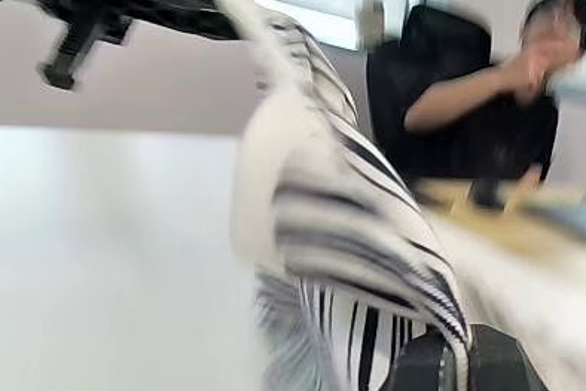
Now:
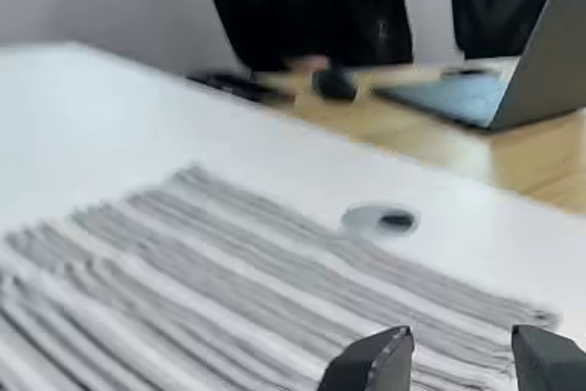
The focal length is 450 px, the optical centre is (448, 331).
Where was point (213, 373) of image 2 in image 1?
out of view
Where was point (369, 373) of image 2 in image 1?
on the gripper
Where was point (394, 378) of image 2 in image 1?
on the gripper
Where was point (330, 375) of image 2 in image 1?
on the gripper
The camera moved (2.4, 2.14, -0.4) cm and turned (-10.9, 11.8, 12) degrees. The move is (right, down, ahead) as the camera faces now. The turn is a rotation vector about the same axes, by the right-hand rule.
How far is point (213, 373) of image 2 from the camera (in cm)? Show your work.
Match in image 1: out of view, so can't triangulate
Depth ≈ 20.8 cm
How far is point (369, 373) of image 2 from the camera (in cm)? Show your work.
Match in image 1: it moves with the camera, so can't triangulate
Depth ≈ 7.3 cm
